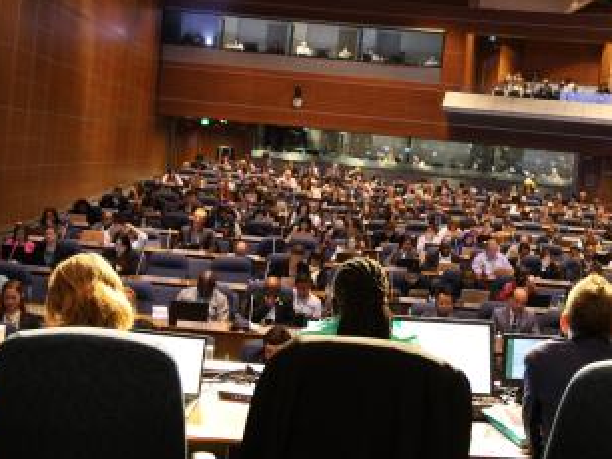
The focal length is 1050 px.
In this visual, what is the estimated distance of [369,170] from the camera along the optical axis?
3693cm

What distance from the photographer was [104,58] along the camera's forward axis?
24.7 m

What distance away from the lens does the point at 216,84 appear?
3389cm

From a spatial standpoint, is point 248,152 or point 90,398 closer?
point 90,398

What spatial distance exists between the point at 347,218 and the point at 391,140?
61.6 feet

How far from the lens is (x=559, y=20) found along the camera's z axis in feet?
107

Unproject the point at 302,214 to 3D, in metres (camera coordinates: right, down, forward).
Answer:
(-0.06, -0.28, 19.28)

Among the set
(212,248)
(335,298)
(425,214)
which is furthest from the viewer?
(425,214)

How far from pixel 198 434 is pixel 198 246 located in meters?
11.3

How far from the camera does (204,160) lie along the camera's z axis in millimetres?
34950

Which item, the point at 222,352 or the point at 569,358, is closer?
the point at 569,358

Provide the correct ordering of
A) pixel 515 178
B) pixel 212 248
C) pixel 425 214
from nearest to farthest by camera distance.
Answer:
1. pixel 212 248
2. pixel 425 214
3. pixel 515 178

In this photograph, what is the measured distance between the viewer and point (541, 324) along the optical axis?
9369 millimetres

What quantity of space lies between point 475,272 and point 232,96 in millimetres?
21095

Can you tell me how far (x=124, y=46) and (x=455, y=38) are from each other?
11.4 meters

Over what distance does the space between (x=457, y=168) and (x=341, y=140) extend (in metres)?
4.24

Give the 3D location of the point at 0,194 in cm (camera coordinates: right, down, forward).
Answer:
(-496, -57, 1760)

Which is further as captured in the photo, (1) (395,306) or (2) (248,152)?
(2) (248,152)

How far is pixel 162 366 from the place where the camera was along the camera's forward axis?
9.36 ft

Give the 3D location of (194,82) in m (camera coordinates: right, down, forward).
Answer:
(-3.53, -4.67, 33.73)

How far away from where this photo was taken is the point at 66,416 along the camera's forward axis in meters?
2.91

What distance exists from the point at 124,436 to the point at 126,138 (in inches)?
1028

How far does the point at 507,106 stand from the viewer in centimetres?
3220
